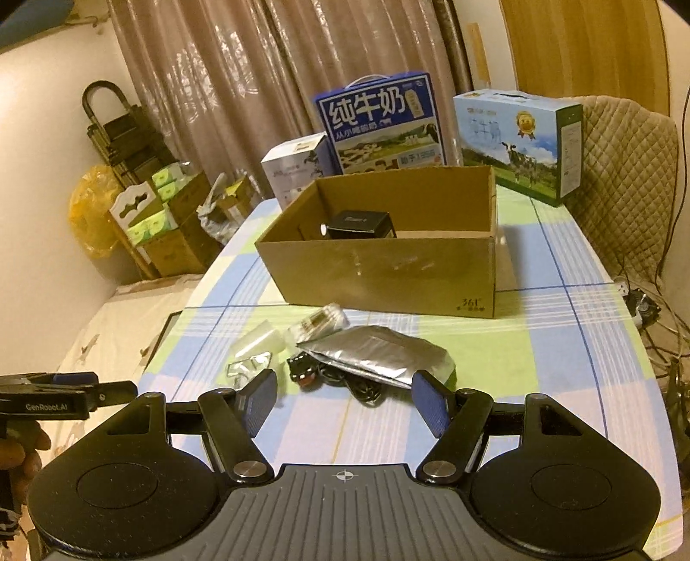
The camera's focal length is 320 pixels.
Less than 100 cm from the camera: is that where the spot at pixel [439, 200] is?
yes
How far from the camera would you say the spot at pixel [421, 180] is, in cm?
Somewhere near 51.1 cm.
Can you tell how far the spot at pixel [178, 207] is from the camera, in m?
Around 1.215 m.
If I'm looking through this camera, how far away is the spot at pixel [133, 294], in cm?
It's 142.0 cm away.
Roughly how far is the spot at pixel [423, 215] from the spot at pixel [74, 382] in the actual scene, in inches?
It comes to 22.1 in.
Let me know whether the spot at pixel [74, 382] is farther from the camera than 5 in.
yes
